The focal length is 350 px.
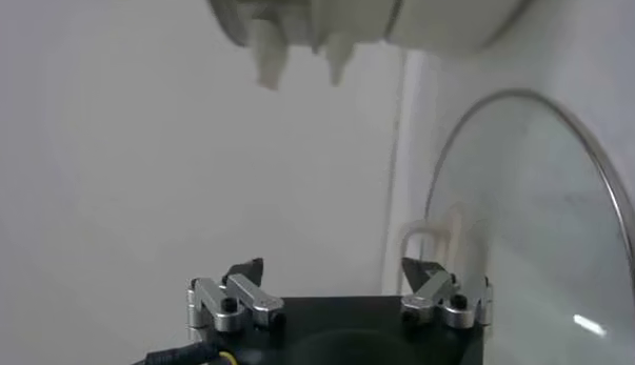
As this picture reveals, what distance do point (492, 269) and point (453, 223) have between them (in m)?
0.04

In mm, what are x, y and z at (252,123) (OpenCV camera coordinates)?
(-121, -108, 637)

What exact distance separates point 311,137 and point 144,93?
319mm

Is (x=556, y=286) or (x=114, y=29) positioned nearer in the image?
(x=556, y=286)

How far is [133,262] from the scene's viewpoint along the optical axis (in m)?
0.68

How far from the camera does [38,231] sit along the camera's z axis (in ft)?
2.21

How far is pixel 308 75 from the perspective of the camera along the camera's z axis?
2.047ft

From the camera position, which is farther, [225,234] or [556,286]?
[225,234]

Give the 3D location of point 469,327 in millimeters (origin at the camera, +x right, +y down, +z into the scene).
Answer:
(67, 64, 153)

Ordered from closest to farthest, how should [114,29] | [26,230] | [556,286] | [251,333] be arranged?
[251,333] < [556,286] < [114,29] < [26,230]

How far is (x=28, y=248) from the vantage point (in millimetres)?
679

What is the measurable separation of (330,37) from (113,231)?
61.6cm

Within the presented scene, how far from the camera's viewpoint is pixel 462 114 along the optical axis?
333 millimetres

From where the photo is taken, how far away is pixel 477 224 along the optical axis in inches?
10.94

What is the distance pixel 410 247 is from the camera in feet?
1.59

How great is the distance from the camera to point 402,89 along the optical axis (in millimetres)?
612

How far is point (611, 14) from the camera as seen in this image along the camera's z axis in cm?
16.5

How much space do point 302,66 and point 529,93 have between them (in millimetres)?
456

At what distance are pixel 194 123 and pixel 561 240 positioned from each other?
59.8 centimetres

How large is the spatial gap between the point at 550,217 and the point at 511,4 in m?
0.14

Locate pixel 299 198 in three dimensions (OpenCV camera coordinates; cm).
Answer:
(-3.4, 3.0, 65.3)

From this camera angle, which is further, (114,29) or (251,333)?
(114,29)

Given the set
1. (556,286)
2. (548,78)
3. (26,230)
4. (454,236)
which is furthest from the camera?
(26,230)
